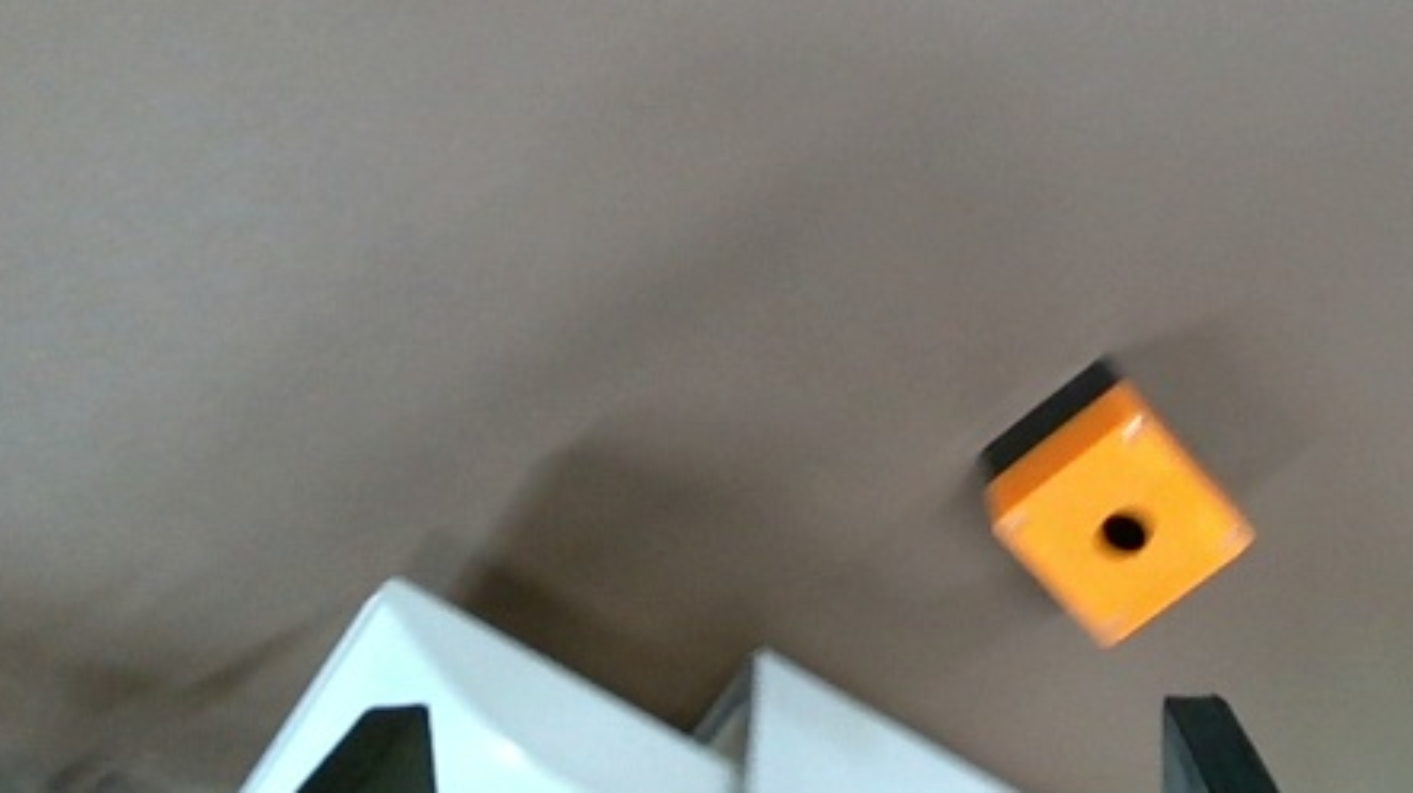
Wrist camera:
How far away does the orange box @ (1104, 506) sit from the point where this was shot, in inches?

19.2 in.

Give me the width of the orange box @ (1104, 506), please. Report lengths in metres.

0.098 m.

